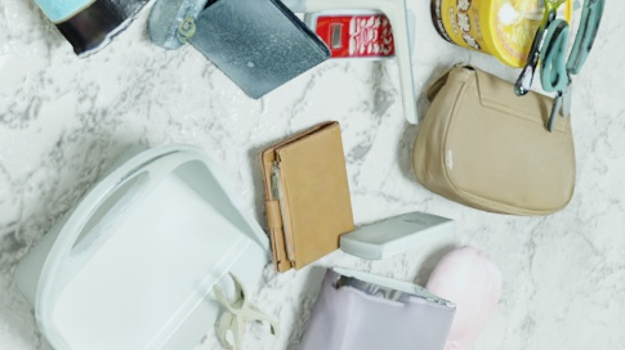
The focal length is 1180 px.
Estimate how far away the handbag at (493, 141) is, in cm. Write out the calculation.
Endpoints: (411, 145), (574, 144)
Real size ≈ 17.9 cm
Apparent size = √((574 − 411)² + (145 − 144)²) = 163 px
Distance = focal length × real size ÷ apparent size = 1180 × 17.9 ÷ 163 = 129.6 cm
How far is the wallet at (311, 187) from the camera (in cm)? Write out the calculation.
Endpoints: (298, 132), (316, 262)
Real size ≈ 13.2 cm
Apparent size = √((316 − 298)² + (262 − 132)²) = 131 px
Distance = focal length × real size ÷ apparent size = 1180 × 13.2 ÷ 131 = 118.9 cm
